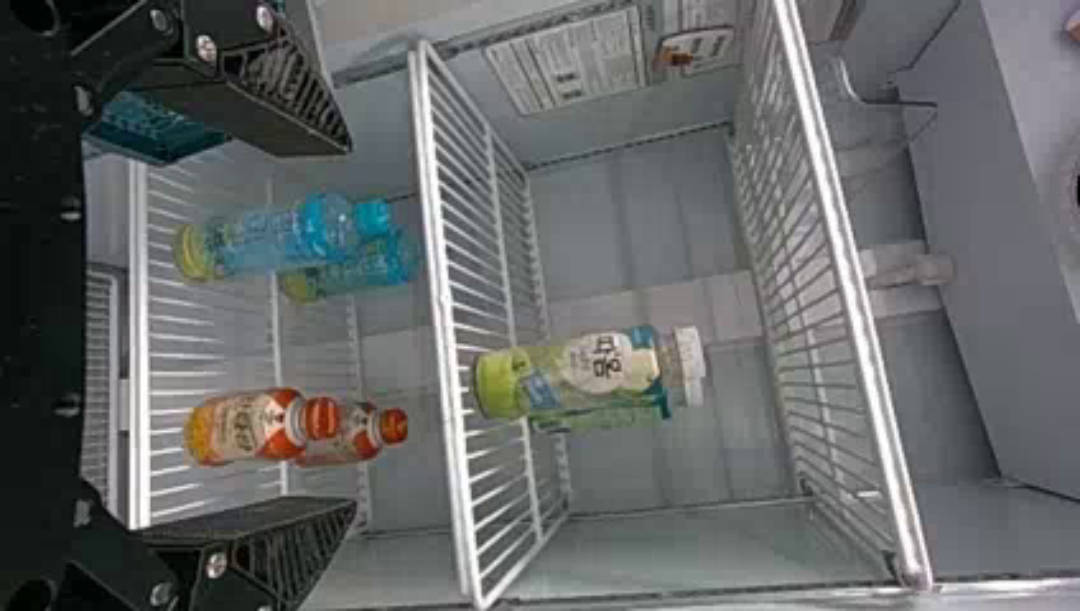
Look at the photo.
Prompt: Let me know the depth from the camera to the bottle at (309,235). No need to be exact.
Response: That's 19 in.

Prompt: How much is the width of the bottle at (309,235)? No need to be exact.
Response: Somewhere near 2 in.

